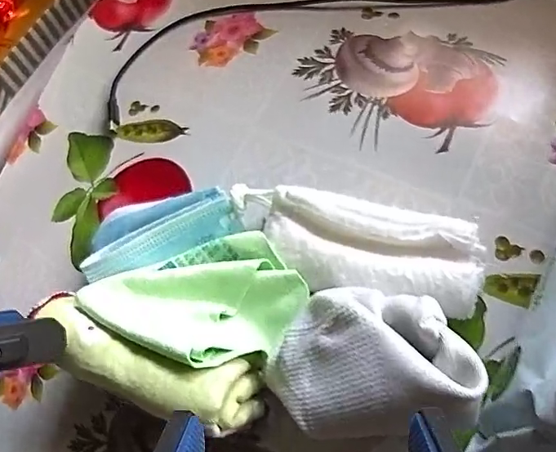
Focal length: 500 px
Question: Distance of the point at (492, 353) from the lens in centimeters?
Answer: 20.6 cm.

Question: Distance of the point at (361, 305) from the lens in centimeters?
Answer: 18.5 cm.

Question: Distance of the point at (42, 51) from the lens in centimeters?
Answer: 40.3 cm.

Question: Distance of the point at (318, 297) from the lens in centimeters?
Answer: 19.8 cm.

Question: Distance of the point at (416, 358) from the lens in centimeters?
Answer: 16.6 cm.

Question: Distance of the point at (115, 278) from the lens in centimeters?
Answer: 23.2 cm.

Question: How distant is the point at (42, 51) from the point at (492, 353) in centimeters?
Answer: 42.8 cm.

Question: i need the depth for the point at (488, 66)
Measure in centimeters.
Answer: 27.2 cm.

